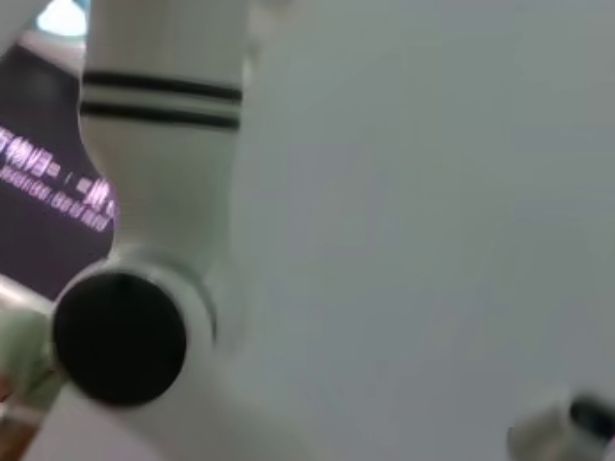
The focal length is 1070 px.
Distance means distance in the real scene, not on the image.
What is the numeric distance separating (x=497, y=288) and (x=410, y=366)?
0.081m

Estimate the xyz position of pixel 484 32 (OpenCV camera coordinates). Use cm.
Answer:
(12.8, -14.4, 77.2)

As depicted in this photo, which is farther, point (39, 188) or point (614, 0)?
point (39, 188)

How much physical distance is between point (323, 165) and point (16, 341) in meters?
1.532

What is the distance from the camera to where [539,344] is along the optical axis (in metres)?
0.729

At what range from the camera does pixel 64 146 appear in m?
3.411

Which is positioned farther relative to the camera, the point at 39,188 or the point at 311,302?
the point at 39,188

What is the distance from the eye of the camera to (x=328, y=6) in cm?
78.6

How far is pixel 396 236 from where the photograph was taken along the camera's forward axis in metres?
0.751

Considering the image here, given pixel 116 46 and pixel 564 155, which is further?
pixel 564 155

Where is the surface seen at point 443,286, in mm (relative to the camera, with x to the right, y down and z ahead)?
(95, 39, 742)

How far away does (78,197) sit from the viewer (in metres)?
3.379

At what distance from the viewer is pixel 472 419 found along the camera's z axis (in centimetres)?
72.7

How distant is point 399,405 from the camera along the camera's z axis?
73.3cm

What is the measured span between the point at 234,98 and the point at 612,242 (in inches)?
14.69

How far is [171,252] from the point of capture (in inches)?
18.09

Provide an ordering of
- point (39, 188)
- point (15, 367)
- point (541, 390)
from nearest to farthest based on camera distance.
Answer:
point (541, 390), point (15, 367), point (39, 188)

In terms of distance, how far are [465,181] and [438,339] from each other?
0.113 metres

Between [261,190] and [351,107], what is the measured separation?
0.088 meters

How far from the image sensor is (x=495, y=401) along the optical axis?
28.61 inches

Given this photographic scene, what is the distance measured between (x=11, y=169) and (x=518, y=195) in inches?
112.64

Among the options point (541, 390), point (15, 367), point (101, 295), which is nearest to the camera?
point (101, 295)

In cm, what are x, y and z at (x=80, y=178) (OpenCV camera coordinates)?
(-69.0, -16.0, 338.8)
